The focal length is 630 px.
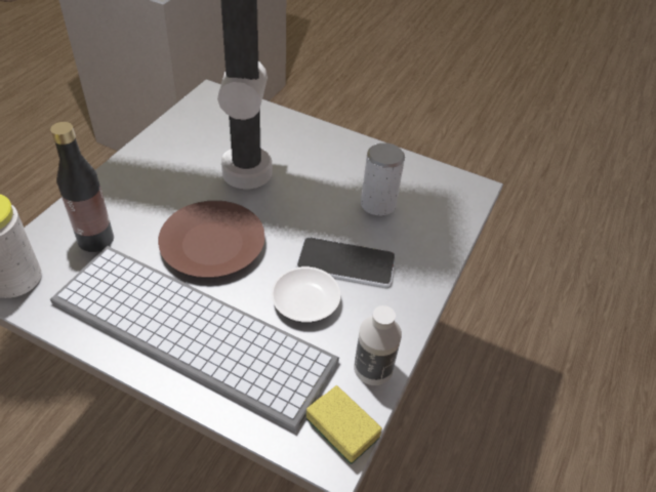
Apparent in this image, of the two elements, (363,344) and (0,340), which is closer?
(363,344)

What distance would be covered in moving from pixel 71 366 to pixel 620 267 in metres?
1.62

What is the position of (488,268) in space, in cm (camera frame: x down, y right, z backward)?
(6.7, 49.1, -192.0)

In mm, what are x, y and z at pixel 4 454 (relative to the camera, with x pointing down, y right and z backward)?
(479, -742, -1440)

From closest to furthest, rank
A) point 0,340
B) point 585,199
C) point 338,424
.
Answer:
point 338,424, point 0,340, point 585,199

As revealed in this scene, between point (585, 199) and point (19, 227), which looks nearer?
point (19, 227)

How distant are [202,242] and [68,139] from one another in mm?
275

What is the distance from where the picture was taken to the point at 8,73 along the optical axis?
2.48 metres

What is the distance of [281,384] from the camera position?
88.1 centimetres

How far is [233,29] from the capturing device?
37.71 inches

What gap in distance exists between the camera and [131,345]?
36.50 inches

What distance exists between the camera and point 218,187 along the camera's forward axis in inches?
46.21

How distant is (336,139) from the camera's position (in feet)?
4.24

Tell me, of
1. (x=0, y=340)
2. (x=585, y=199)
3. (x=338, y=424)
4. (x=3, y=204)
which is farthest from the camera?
(x=585, y=199)

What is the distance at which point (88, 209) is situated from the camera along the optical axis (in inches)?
38.59

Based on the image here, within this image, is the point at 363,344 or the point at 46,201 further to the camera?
the point at 46,201

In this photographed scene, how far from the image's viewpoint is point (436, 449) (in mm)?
1509

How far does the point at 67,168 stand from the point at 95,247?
16.1 centimetres

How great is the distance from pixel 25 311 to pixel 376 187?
59.8 cm

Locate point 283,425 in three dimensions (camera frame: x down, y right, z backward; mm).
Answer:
(244, -60, -851)

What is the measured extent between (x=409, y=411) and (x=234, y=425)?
0.81m

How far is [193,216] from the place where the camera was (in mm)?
1101

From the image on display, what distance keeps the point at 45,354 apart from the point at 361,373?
3.516 ft
